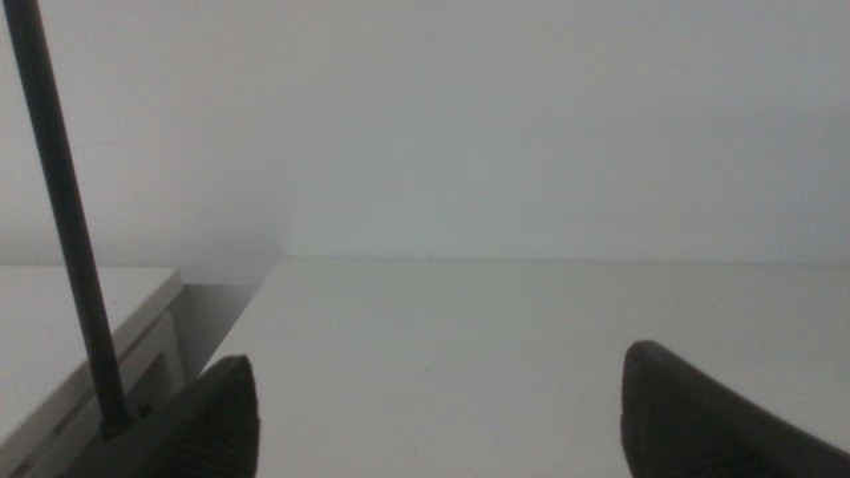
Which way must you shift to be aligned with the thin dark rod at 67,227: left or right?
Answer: Left
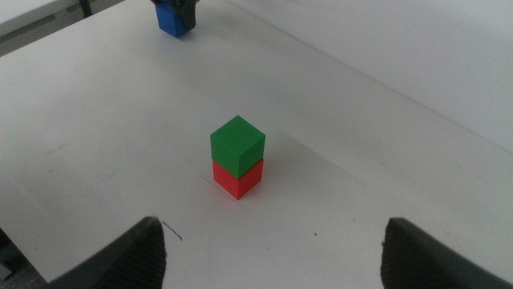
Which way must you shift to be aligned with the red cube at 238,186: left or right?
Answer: Left
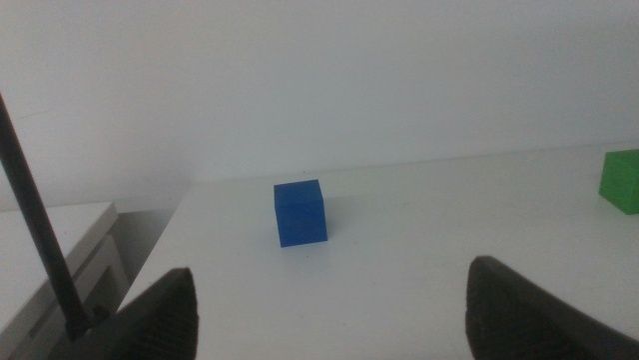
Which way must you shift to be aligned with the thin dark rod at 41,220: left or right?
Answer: Left
